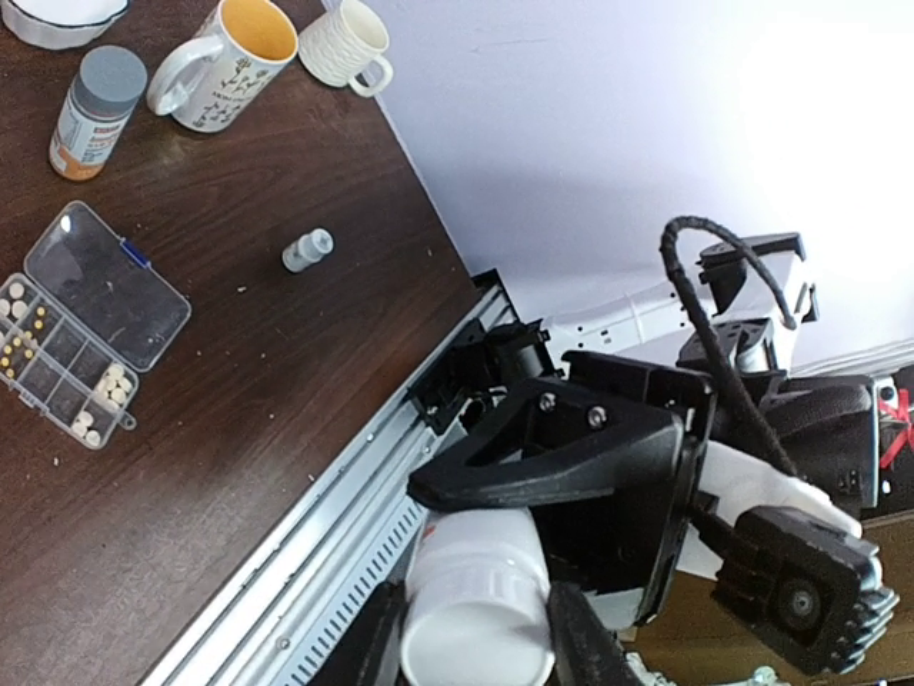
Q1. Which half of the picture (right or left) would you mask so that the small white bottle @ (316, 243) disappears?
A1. left

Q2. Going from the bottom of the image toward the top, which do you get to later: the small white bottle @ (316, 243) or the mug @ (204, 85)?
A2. the mug

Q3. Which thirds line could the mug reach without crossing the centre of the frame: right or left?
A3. left

